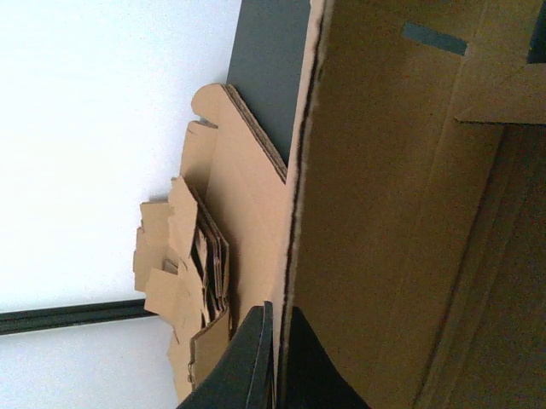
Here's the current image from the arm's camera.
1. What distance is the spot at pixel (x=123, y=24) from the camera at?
Estimated at 40.5 cm.
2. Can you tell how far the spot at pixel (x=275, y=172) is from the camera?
Approximately 28.1 cm.
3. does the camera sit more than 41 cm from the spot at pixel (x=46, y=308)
Yes
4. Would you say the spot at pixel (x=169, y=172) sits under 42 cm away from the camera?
No
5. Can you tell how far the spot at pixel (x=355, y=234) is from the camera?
Depth: 12.9 cm.
